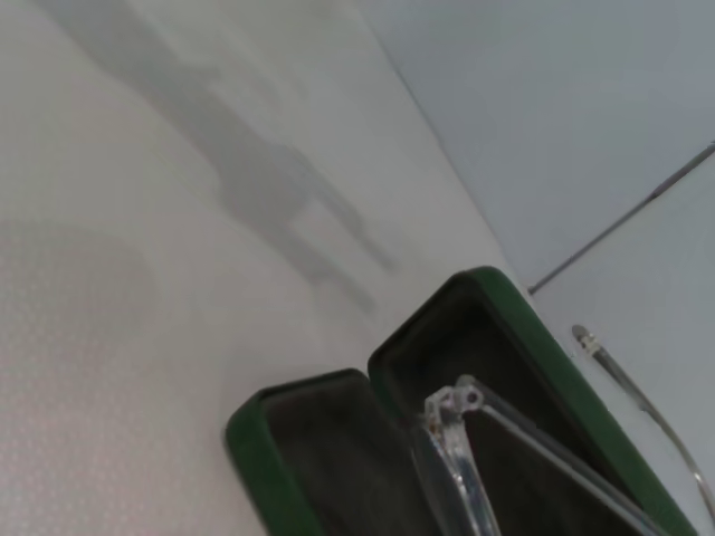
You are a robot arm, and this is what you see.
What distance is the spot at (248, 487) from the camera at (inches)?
Approx. 7.7 inches.

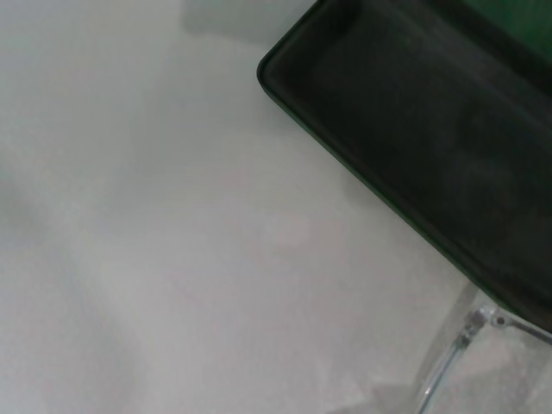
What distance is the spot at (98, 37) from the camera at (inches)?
Approx. 10.1 inches.

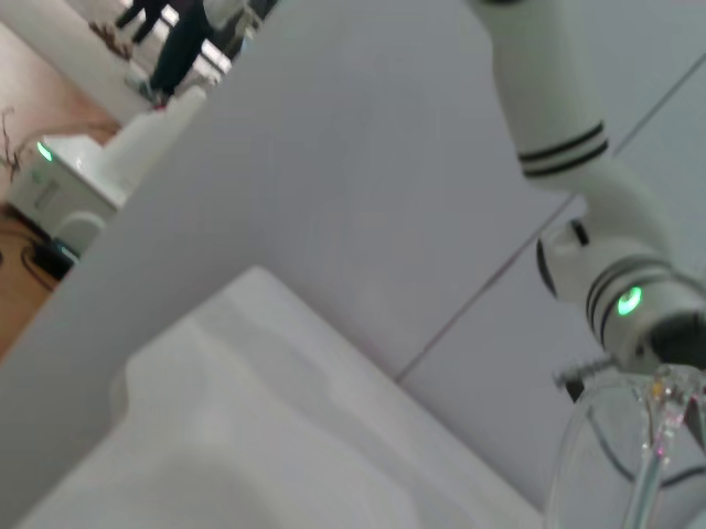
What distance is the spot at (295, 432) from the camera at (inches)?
Approx. 19.5 inches.

